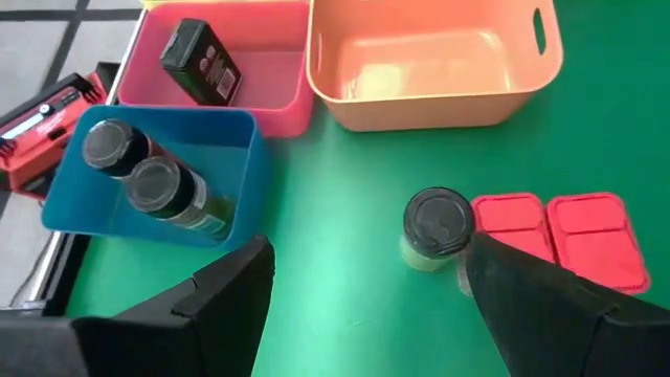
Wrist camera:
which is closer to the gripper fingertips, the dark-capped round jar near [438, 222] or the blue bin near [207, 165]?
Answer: The dark-capped round jar
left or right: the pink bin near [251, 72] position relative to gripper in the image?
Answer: Left
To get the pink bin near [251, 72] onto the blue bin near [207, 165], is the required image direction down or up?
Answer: Down
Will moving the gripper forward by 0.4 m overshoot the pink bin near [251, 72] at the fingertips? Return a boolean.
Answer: True
